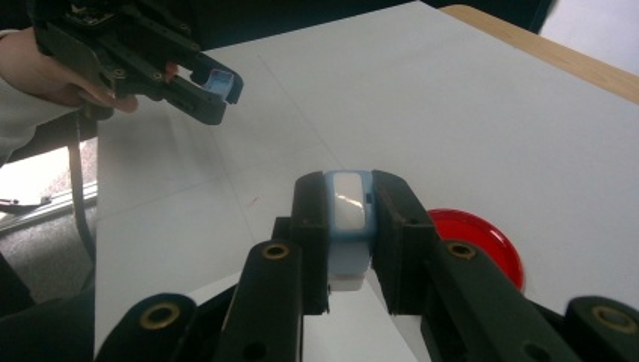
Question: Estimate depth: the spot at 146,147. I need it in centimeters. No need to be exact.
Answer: 32

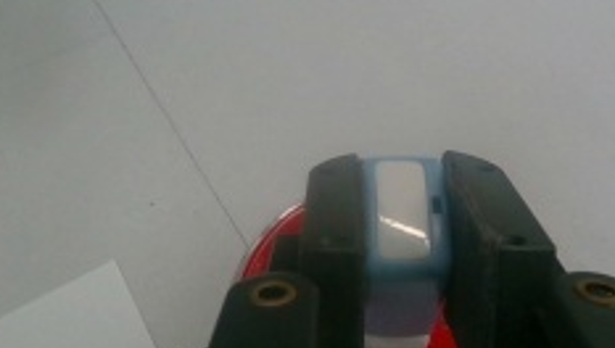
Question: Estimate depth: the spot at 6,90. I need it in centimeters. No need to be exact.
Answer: 21

